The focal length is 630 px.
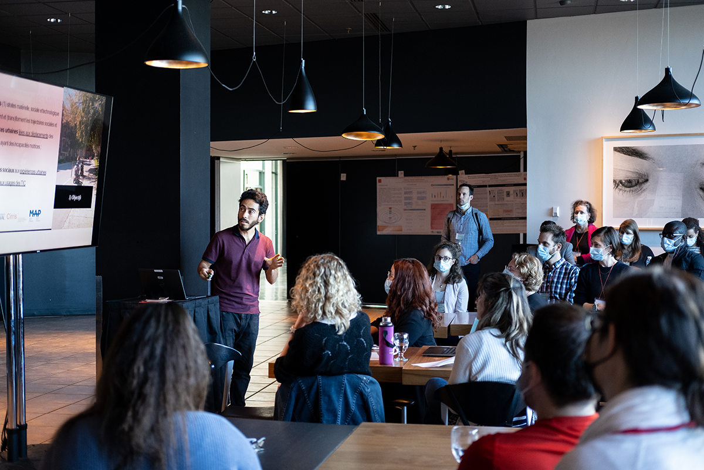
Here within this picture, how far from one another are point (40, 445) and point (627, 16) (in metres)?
6.94

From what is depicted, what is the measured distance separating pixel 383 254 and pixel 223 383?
727 cm

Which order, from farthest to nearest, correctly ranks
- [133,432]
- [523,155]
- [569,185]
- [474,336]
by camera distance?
1. [523,155]
2. [569,185]
3. [474,336]
4. [133,432]

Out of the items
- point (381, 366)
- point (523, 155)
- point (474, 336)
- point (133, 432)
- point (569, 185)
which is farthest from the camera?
point (523, 155)

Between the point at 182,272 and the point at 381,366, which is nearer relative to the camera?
the point at 381,366

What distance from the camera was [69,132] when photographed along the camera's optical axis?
3.59 metres

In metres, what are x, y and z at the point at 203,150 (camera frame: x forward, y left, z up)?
(4.99, 1.18, 0.67)

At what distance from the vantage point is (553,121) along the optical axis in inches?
287

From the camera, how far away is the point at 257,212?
4.74m

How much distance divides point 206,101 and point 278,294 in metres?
7.39

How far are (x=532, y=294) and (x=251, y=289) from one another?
2.03 m

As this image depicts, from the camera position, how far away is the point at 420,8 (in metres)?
6.96

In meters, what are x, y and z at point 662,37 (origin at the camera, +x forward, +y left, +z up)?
(6.84, -3.36, 2.13)

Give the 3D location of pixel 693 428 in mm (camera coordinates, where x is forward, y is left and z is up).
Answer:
(955, -518, -293)

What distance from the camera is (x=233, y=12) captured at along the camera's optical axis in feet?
23.1

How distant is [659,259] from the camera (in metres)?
5.83

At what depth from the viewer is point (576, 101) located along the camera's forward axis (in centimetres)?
719

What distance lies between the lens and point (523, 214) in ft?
31.9

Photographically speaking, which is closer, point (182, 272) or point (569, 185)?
point (182, 272)

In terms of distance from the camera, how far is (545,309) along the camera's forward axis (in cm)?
142

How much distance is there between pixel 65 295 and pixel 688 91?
27.9 ft

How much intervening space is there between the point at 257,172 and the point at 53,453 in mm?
10336

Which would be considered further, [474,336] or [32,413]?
[32,413]
